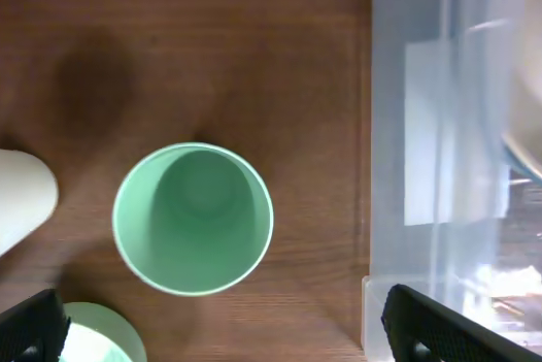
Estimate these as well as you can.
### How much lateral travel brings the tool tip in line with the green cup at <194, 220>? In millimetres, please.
left 25

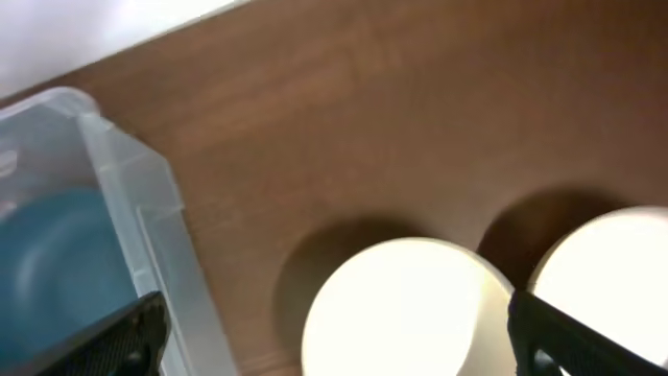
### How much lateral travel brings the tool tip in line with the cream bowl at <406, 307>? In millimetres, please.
right 75

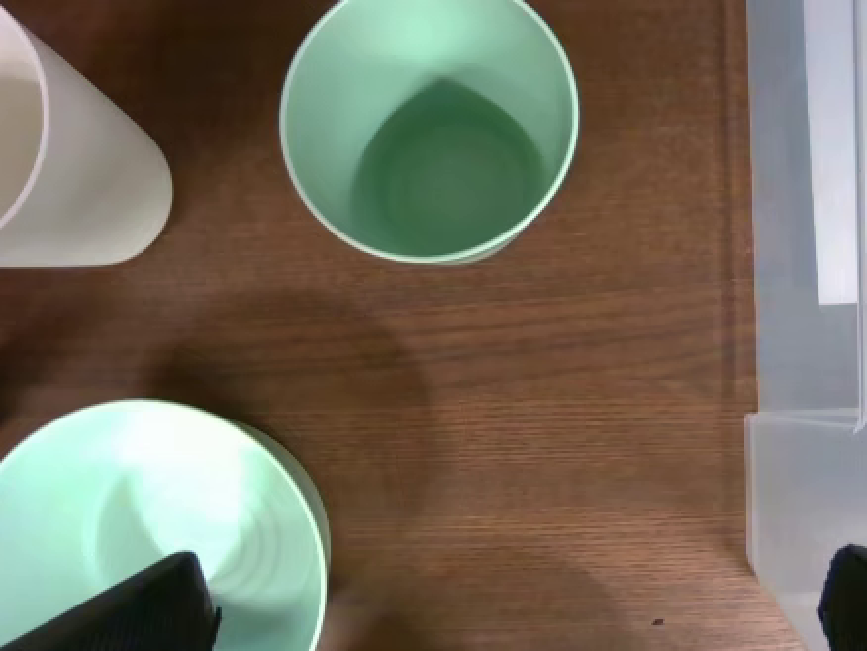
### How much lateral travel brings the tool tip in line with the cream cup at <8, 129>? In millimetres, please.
left 186

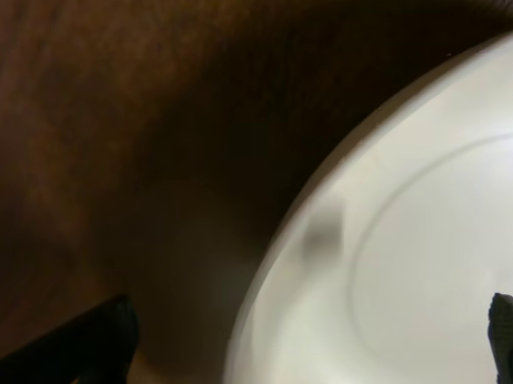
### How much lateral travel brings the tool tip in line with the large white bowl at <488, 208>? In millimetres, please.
right 65

